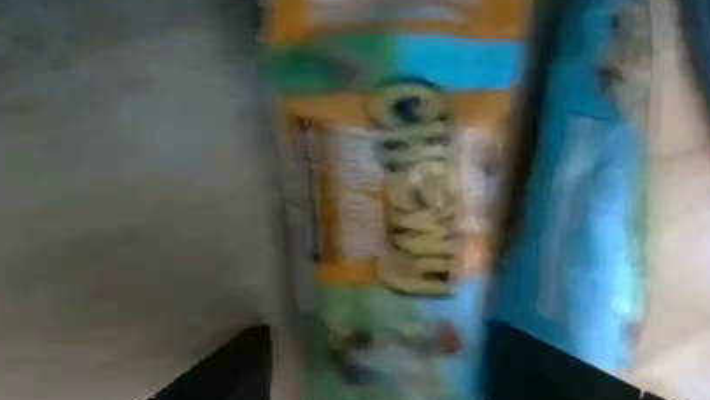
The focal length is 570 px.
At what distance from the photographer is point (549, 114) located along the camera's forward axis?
116 millimetres

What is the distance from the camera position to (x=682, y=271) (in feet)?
0.554

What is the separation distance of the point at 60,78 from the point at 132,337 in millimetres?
41

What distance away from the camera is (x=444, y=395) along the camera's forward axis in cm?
9.3

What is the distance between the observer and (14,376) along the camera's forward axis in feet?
0.263

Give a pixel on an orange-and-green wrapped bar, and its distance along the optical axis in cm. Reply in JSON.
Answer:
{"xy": [393, 235], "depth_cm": 8.2}

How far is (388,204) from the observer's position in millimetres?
81

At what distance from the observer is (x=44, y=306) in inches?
3.15

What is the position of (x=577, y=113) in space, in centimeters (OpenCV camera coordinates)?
(4.2, -1.6, 11.2)

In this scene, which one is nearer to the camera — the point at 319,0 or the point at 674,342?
the point at 319,0

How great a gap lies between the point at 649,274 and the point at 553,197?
0.220ft

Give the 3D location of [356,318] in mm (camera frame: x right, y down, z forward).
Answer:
(0, 18, 87)

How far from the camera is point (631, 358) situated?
169 millimetres

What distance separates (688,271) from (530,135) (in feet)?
0.278

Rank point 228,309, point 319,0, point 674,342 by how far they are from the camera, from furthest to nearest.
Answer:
point 674,342 → point 228,309 → point 319,0

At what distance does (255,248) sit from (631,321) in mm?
80

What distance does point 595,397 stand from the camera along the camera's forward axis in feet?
0.239

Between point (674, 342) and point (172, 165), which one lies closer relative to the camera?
point (172, 165)
